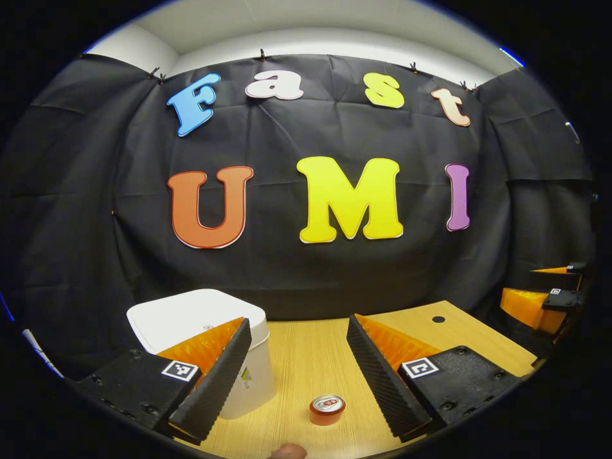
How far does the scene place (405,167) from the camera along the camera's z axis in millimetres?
633

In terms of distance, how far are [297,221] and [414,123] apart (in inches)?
25.99

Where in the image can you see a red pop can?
(327,410)

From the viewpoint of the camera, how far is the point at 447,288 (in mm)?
680

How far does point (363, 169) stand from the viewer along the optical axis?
2.034 ft

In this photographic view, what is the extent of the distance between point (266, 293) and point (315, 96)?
0.832 meters

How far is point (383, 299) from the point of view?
0.664m

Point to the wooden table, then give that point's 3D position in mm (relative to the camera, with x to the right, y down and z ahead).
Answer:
[303,348], at (-5, 403, 518)

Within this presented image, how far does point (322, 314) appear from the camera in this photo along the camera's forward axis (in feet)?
2.177

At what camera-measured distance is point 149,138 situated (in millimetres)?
588

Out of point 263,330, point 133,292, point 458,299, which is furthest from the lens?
point 458,299

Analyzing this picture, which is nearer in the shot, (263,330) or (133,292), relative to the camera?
(263,330)

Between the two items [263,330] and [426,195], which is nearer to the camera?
[263,330]

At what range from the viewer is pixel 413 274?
0.649m

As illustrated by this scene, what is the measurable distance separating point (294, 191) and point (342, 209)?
0.160 m

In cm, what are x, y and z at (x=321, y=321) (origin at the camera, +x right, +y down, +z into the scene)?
(5.7, 38.0, 67.8)

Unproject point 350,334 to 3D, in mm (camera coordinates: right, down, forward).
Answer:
(33, 87, 130)

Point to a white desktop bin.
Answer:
[184, 313]

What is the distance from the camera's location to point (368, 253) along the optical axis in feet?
2.040

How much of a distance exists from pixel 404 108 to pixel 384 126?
0.603 ft
